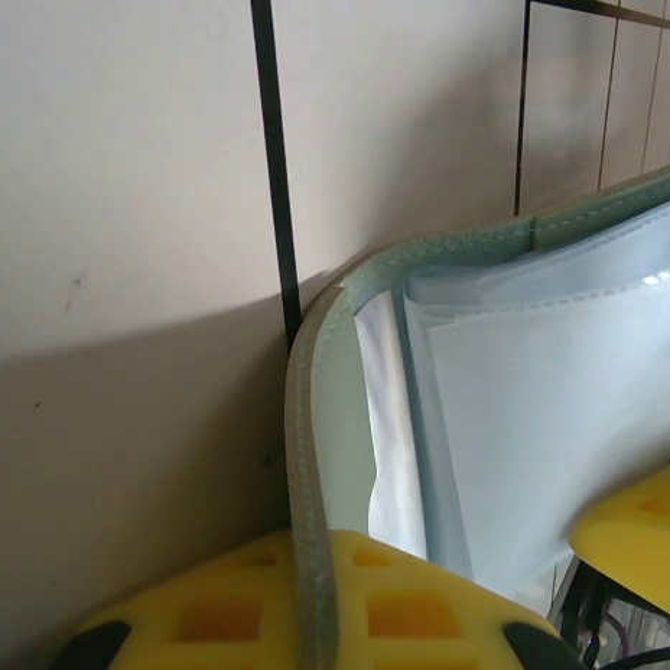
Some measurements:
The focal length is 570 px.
Prompt: For alignment with the wallet at (552, 342), what lateral step should the arm take? I need it in millimetres. Roughly is fine.
Response: 48 mm right.

Prompt: How far off is the wallet at (552, 342) from whoever took this picture? I need it in millimetres. Roughly is fine.
Response: 115 mm.

